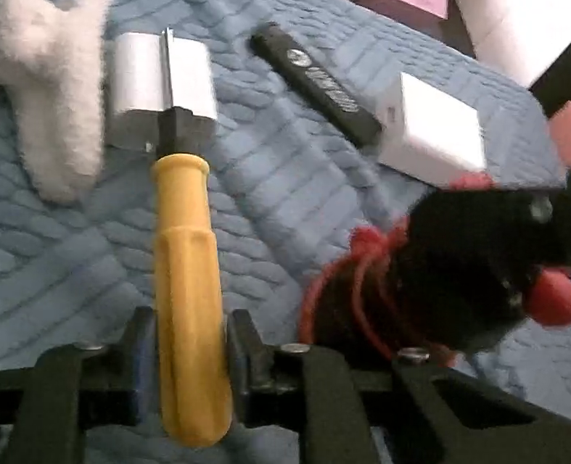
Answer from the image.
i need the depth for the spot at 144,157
214 millimetres.
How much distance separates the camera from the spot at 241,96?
251 millimetres.
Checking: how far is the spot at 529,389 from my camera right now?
250 millimetres.
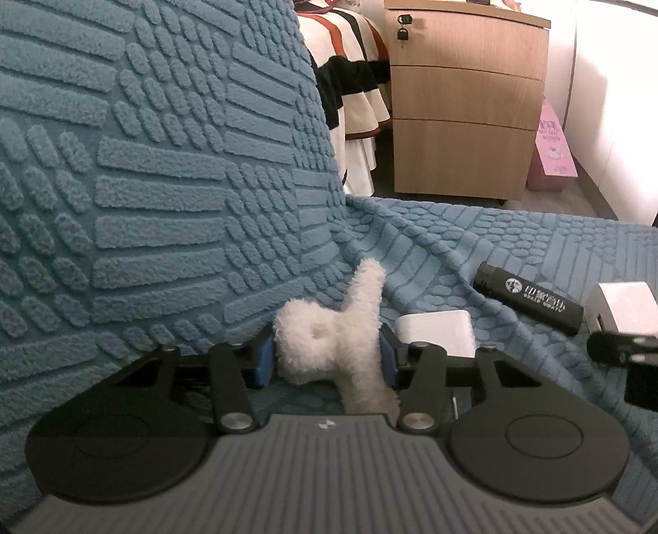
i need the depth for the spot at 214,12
101 millimetres.
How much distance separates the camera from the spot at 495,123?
659 millimetres.
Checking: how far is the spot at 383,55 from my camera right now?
727 millimetres.
